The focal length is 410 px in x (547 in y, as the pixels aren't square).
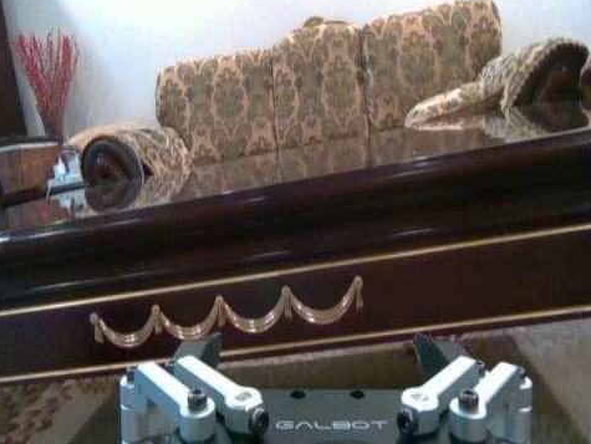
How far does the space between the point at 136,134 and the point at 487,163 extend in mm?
1837

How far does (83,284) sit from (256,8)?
7.366 ft

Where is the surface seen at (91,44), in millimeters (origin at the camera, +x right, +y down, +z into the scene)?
(-1426, -933, 2796)

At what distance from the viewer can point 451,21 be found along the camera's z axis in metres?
2.207

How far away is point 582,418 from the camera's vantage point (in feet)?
2.969

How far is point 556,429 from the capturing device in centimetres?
89.0

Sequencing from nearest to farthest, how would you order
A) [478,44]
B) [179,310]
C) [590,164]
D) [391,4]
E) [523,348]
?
1. [590,164]
2. [179,310]
3. [523,348]
4. [478,44]
5. [391,4]

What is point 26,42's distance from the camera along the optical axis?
102.26 inches

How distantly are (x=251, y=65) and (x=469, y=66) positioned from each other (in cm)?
123.6

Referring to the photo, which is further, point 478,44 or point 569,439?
point 478,44

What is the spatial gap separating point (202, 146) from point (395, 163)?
78.59 inches

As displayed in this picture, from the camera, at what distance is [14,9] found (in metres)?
2.822

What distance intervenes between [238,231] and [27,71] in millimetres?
2702

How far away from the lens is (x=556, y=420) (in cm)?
91.2

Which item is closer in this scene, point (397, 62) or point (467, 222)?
point (467, 222)

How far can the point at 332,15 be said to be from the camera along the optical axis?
258.4cm

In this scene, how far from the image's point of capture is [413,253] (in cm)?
62.3

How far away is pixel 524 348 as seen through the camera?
114.8cm

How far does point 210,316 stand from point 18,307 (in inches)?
14.20

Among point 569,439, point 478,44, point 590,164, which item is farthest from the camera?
point 478,44

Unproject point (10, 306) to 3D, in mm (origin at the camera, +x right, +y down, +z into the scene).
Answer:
(-514, 114, 728)

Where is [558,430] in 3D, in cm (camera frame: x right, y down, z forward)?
(57.8, 34.5, 89.0)

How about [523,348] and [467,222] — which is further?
[523,348]
